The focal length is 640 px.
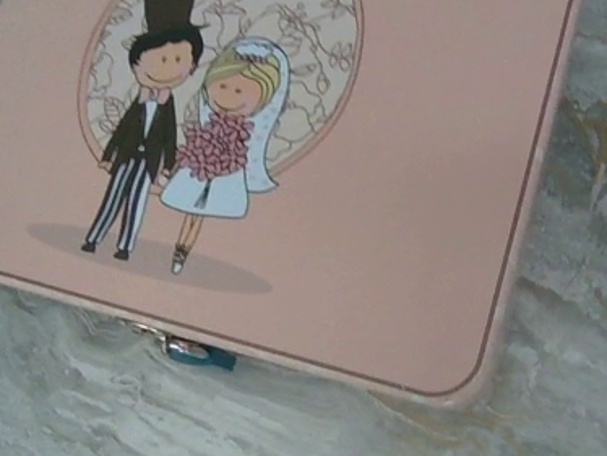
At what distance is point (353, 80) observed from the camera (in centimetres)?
22.4

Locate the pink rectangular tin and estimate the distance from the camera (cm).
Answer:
[365, 141], 21.4 cm

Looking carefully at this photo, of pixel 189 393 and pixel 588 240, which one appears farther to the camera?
pixel 189 393

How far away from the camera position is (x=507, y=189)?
0.19 m

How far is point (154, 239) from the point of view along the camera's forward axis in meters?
0.23

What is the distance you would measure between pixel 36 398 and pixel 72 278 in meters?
0.12

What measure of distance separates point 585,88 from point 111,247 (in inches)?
8.48

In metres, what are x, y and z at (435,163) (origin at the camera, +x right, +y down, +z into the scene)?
(0.042, -0.021, 0.204)

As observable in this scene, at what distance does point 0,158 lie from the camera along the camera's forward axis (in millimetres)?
265

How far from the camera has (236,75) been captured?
240mm

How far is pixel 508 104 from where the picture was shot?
0.663 ft

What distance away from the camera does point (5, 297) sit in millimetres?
351

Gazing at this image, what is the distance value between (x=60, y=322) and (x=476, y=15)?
250 mm

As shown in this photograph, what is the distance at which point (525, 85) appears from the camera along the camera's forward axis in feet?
0.67

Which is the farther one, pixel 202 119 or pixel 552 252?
pixel 552 252

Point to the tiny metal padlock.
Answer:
[189,349]

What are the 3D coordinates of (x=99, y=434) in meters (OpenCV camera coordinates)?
(-0.099, 0.101, 0.305)

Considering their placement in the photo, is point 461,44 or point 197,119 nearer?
point 461,44

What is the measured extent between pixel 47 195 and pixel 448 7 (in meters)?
0.16
